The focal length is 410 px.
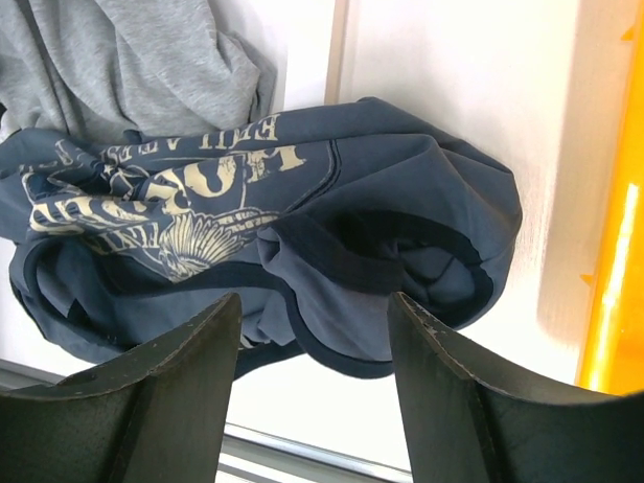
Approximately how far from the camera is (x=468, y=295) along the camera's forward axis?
0.791ft

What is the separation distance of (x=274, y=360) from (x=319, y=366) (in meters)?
0.034

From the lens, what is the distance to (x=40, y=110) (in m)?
0.347

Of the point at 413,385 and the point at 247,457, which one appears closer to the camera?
the point at 413,385

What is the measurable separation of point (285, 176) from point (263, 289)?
69 mm

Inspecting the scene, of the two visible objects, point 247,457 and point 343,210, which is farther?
point 247,457

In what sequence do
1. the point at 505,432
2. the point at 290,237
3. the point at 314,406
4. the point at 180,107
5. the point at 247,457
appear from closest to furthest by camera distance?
the point at 505,432 < the point at 290,237 < the point at 180,107 < the point at 314,406 < the point at 247,457

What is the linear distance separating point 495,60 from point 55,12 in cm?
30.8

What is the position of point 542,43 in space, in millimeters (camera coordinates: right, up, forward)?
(124, 111, 228)

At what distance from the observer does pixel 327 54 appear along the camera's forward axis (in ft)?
0.838

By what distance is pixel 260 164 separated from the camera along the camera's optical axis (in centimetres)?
24.4

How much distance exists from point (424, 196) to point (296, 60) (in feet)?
0.409

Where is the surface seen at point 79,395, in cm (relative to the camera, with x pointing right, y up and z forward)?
(-3.2, -2.1, 5.4)

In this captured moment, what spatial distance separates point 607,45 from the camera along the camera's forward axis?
217mm

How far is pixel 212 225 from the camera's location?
0.253 meters

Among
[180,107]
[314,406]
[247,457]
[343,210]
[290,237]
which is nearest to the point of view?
[290,237]

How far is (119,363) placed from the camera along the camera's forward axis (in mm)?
83

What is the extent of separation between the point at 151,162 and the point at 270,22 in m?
0.128

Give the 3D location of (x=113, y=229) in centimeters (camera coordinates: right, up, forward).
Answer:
(-14.6, 0.8, 28.6)

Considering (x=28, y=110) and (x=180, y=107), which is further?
(x=28, y=110)

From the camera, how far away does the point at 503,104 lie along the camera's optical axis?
238 millimetres

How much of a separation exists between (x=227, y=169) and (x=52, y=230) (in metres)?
0.139

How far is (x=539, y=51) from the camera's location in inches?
9.00
